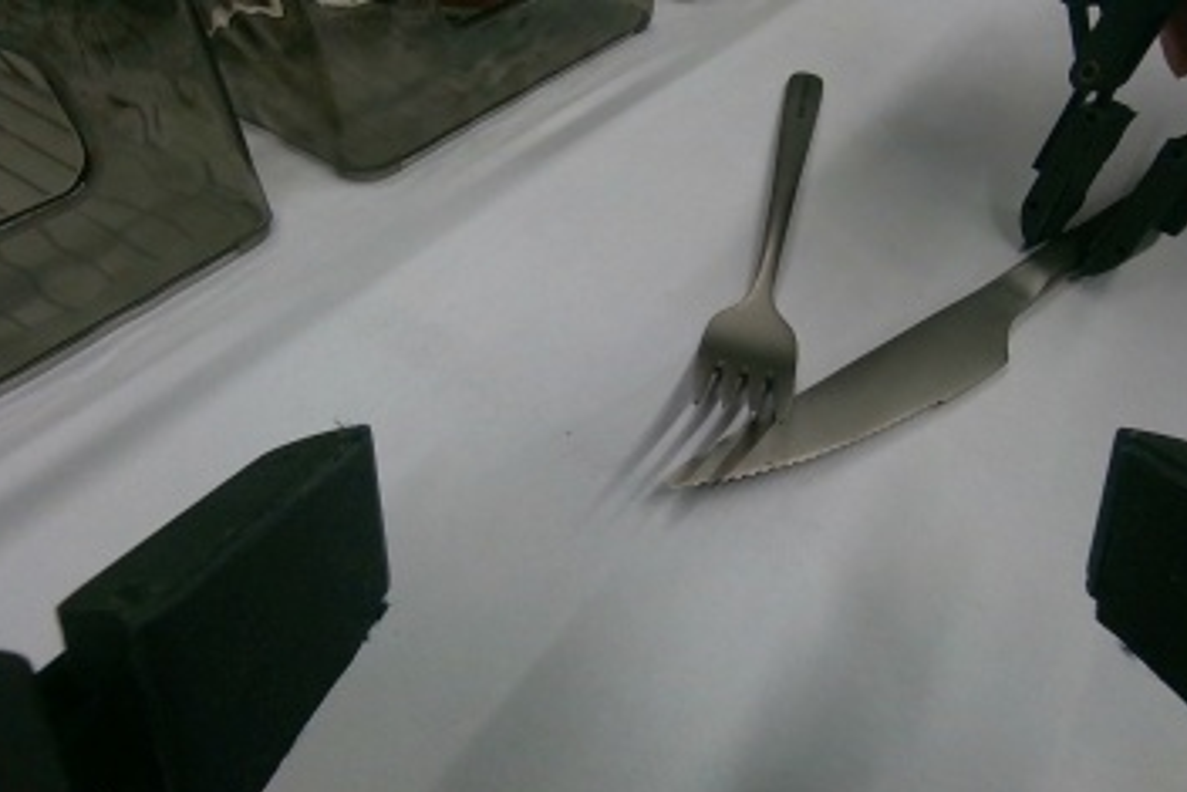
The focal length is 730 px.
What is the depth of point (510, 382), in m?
0.166
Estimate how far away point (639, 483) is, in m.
0.153
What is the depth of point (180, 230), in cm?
16.6
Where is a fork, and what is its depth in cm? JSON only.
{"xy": [746, 348], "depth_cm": 17.9}
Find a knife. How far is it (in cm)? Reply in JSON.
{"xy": [945, 352], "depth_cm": 18.4}
